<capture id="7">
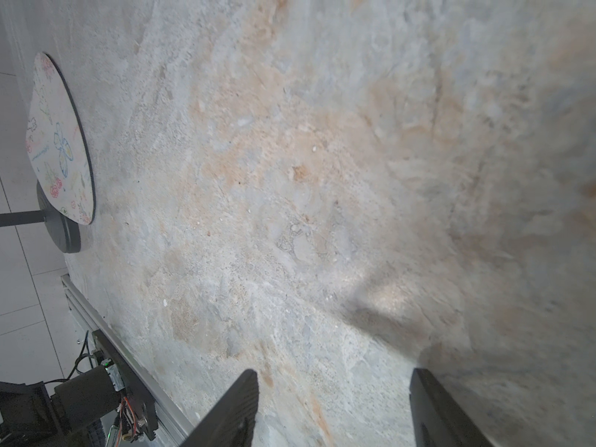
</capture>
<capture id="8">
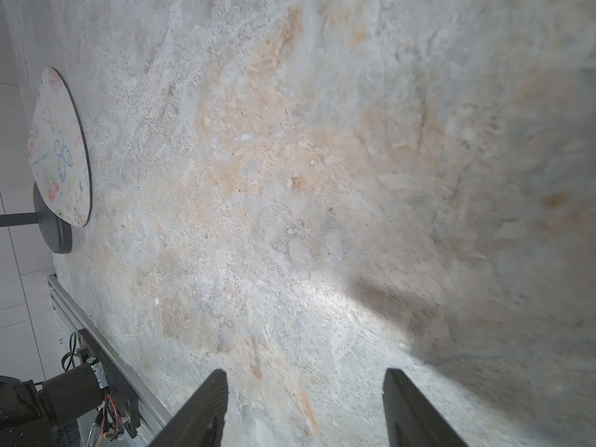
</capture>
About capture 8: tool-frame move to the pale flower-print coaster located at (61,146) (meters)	0.33 left / 0.04 up / 0.28 forward
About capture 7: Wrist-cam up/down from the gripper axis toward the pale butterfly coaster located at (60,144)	up
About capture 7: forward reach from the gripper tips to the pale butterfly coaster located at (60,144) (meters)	0.26
